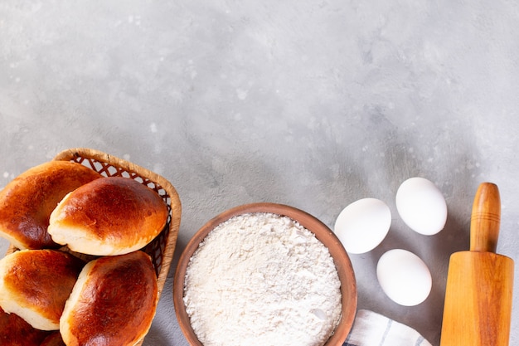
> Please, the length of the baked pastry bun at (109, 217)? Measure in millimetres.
102 mm
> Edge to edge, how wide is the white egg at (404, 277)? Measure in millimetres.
48 mm
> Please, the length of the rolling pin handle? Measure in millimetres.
67 mm
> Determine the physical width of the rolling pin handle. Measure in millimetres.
28 mm
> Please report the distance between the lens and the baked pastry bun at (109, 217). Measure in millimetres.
674 mm
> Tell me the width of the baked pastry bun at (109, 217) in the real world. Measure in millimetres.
66 mm
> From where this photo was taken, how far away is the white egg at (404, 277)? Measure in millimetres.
767 mm
